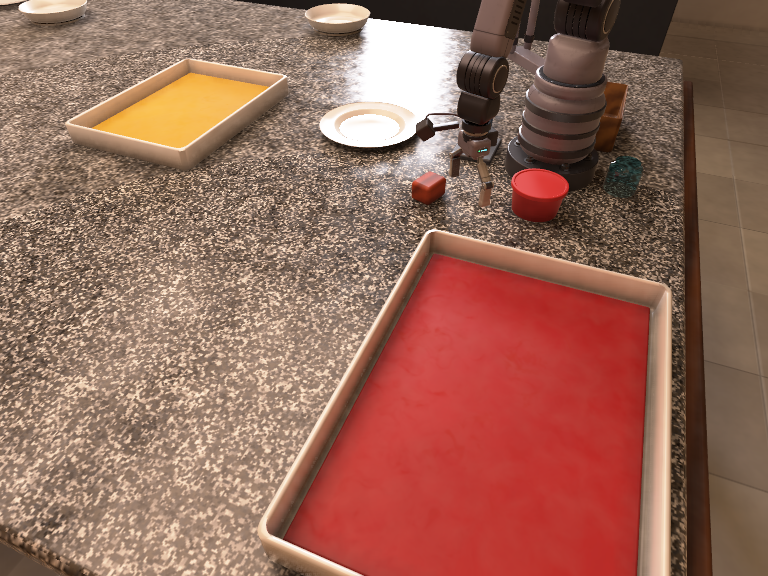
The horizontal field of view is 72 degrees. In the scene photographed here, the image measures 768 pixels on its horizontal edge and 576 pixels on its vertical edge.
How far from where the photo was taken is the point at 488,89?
0.760 m

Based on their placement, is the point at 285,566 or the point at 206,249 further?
the point at 206,249

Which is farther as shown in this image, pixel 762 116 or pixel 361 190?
pixel 762 116

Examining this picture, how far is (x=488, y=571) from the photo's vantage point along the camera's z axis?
22.74 inches

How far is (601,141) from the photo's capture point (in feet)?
4.202

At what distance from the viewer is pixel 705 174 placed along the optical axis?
3017 millimetres

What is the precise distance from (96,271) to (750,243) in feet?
9.192

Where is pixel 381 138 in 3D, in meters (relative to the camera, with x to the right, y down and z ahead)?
(-0.006, -0.379, 1.337)

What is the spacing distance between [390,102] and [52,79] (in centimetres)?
105.0

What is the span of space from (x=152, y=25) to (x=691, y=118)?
1911 millimetres

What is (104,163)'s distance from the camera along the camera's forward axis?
1253 millimetres

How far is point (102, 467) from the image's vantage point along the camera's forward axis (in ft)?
2.254

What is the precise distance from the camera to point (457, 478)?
0.656 m

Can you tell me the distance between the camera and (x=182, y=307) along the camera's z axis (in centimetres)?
90.2

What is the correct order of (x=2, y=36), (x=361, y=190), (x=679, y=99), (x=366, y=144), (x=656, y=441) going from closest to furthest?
(x=656, y=441) → (x=361, y=190) → (x=366, y=144) → (x=679, y=99) → (x=2, y=36)

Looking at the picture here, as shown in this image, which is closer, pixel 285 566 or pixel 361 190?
pixel 285 566

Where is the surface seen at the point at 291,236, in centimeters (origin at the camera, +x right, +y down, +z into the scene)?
(-18.4, -10.2, 104.8)

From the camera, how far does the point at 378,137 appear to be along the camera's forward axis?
1.341 m

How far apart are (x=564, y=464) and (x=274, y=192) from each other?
80.9 cm

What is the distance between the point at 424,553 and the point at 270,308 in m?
0.471

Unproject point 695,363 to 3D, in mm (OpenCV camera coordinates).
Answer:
(527, 128, 892)

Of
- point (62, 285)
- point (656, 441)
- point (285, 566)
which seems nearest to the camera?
point (285, 566)

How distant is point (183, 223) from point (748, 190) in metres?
3.048
